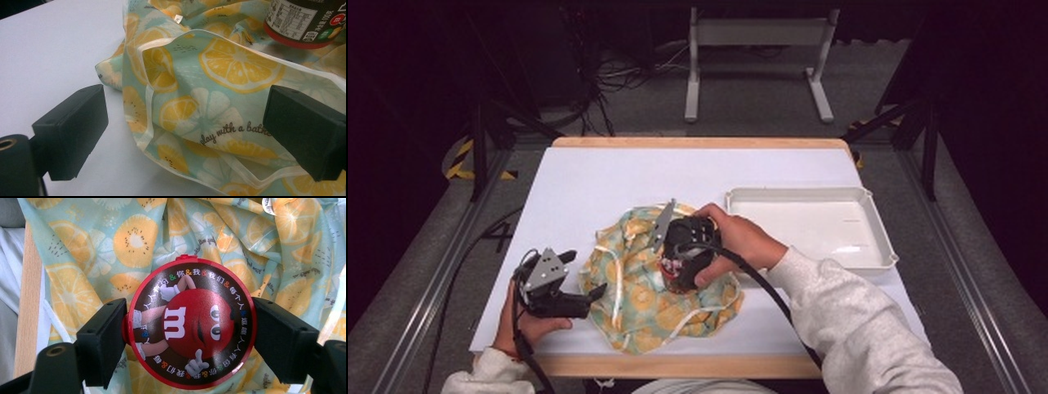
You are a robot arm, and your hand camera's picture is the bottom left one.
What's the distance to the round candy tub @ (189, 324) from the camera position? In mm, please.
86 mm
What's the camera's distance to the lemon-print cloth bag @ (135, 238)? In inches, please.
6.2 in
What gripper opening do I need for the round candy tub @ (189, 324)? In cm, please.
6.3 cm
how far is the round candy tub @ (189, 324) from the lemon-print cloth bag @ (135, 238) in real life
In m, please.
0.105 m
